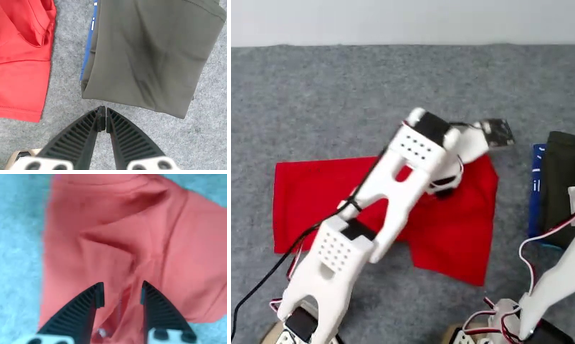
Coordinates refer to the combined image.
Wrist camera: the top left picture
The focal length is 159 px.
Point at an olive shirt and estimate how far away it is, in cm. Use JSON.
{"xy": [152, 53], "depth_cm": 20.9}
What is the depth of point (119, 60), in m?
0.206
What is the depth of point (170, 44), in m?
0.196
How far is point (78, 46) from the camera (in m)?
0.251
